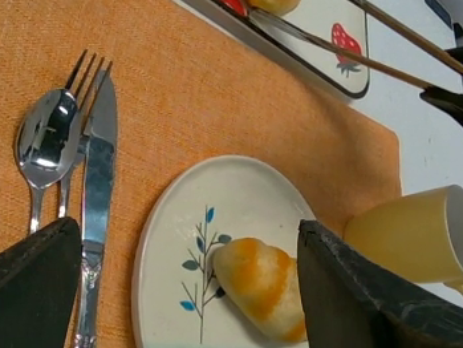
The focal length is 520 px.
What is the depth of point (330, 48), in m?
0.526
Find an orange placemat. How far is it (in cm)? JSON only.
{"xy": [190, 101], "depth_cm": 37.9}
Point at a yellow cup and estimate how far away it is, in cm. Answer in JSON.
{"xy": [414, 242], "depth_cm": 43.1}
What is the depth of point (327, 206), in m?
0.479
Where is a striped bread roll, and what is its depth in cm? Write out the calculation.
Position in the image: (258, 287)
Edge pixels: (250, 238), (264, 336)
Size in the image = sqrt((264 - 250)^2 + (336 - 238)^2) = 99 px
True size: about 6.9 cm
Distance from the camera = focal length * true size / size in the image = 520 * 6.9 / 99 = 36.2 cm
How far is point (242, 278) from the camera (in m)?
0.338
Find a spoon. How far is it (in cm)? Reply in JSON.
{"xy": [47, 134], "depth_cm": 27.6}
